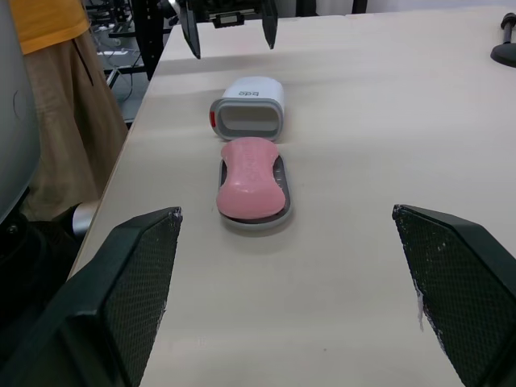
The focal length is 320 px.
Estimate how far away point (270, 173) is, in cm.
23.3
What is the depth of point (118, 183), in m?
0.26
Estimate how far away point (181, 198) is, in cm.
23.6
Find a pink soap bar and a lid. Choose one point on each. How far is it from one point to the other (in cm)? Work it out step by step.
Pink soap bar: at (250, 193), depth ≈ 20.6 cm
Lid: at (235, 117), depth ≈ 29.6 cm
Offset across the image ≈ 7.5 cm
Depth offset = 29.6 - 20.6 = 9.0 cm
Total distance = sqrt(offset across the image^2 + depth offset^2) = sqrt(7.5^2 + 9.0^2) = 11.7 cm
